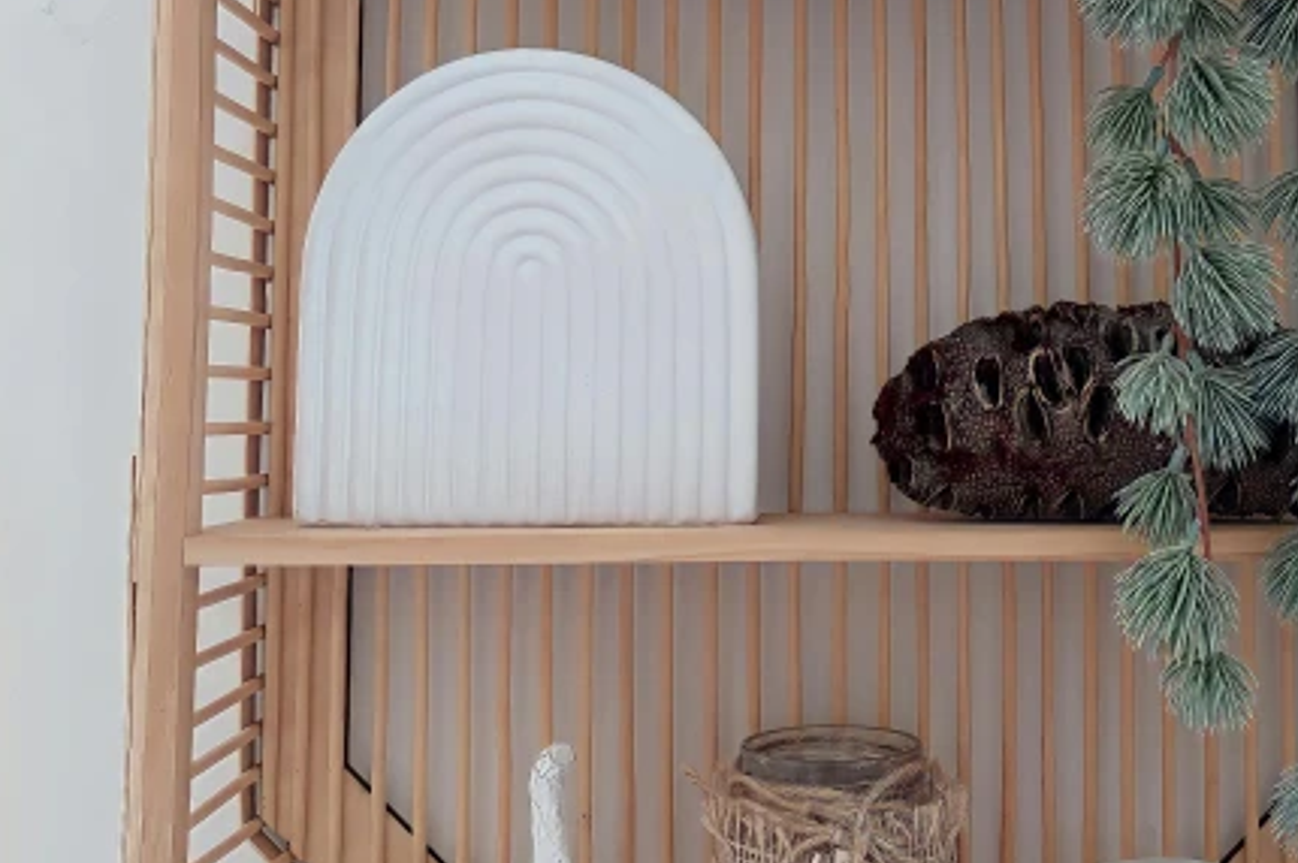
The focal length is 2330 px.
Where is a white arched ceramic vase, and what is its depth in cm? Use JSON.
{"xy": [529, 309], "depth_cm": 86.3}
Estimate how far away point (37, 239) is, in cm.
97.8
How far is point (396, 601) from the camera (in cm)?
95.1
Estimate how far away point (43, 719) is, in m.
0.957
